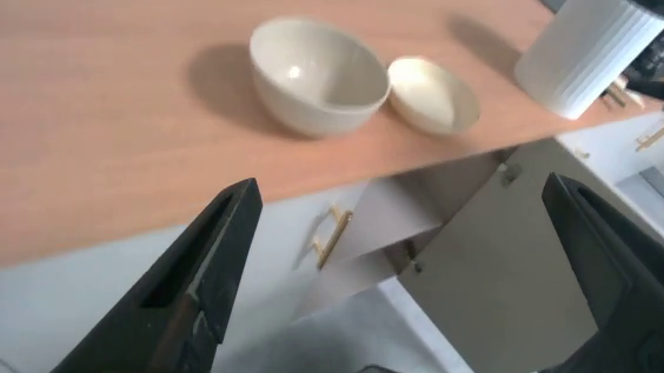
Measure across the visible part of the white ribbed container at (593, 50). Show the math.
Actual span ≈ 13.6 cm
Edges: (556, 14), (618, 74)
Span in the image = sqrt((618 - 556)^2 + (74 - 14)^2) = 86 px
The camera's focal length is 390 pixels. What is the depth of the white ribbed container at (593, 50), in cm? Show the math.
Distance = focal length * actual span / span in the image = 390 * 13.6 / 86 = 61.7 cm
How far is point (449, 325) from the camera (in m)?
1.041
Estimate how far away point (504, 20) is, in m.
0.836
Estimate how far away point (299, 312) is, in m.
0.927
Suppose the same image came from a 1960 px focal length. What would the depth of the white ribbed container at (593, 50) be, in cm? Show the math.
Distance = focal length * actual span / span in the image = 1960 * 13.6 / 86 = 310.0 cm
